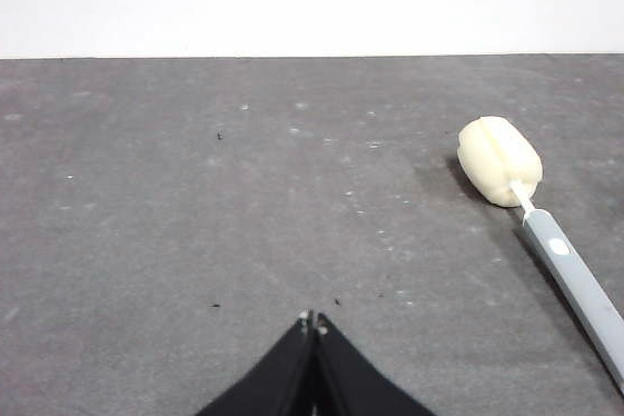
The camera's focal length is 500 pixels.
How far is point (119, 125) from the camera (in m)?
0.511
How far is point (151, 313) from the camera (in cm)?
29.2
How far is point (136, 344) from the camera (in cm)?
27.2
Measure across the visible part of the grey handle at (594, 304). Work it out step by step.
Physical span: about 1.9 cm
Opposite edges: (579, 315), (606, 296)
Span in the image = sqrt((606 - 579)^2 + (315 - 296)^2) = 33 px
